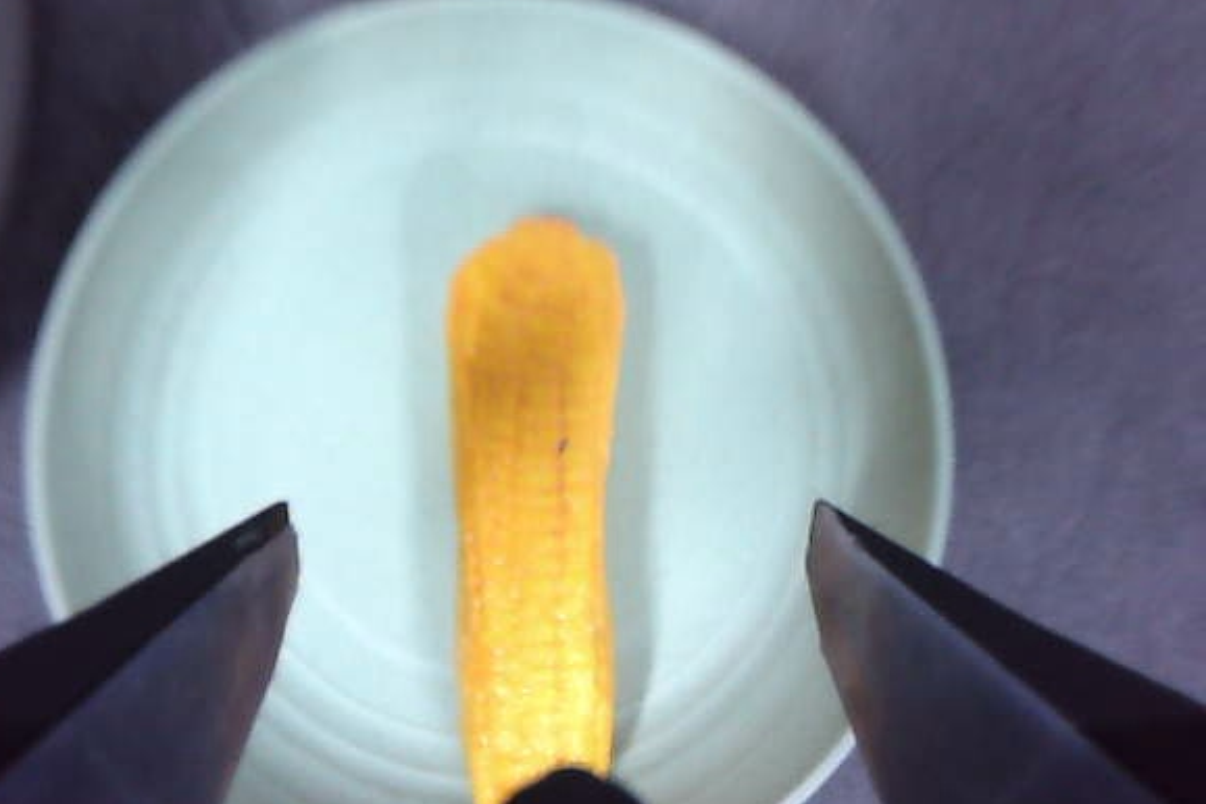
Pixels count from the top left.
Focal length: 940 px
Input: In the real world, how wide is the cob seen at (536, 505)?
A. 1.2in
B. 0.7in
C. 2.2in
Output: A
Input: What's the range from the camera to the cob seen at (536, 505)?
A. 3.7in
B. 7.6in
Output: B
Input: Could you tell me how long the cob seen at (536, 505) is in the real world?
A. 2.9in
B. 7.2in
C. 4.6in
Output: C
